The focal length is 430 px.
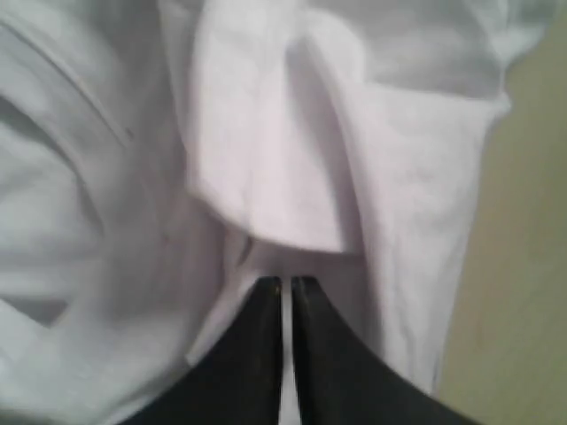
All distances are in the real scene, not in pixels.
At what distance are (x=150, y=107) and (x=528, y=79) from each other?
164mm

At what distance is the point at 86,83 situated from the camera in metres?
0.141

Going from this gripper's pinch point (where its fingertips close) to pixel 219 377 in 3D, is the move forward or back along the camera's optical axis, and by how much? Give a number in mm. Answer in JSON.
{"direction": "back", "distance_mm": 44}

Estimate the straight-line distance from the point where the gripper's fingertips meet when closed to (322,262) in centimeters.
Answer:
2.6

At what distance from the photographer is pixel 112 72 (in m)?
0.145

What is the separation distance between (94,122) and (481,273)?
165mm

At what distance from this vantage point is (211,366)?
7.9cm

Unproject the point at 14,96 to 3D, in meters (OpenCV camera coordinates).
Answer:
(-0.079, -0.034, 0.132)

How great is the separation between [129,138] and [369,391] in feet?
0.373

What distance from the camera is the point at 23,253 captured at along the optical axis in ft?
0.468

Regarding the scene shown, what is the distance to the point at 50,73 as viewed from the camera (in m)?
0.137

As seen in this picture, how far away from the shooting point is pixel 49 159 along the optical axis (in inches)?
5.66

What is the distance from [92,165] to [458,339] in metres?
0.162

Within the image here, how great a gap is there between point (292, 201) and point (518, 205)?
0.122 meters

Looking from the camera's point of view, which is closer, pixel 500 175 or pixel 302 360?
pixel 302 360

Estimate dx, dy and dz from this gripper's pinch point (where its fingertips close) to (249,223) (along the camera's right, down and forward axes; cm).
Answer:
(-1.1, -2.8, 0.7)

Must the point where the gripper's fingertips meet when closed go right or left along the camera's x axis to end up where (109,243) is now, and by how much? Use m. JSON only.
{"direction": "left", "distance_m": 0.058}

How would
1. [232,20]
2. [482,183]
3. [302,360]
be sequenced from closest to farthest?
[302,360] → [232,20] → [482,183]

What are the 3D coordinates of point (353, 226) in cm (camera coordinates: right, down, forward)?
(2.1, 0.5, 13.4)

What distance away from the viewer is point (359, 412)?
0.064m

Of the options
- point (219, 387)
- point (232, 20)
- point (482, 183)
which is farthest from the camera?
point (482, 183)

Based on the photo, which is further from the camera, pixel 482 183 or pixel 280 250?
pixel 482 183

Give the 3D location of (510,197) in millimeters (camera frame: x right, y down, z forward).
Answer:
(100, -6, 200)

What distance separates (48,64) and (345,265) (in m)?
0.109

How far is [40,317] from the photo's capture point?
14.1cm

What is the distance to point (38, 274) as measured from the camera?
0.143m

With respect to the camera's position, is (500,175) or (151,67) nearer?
(151,67)
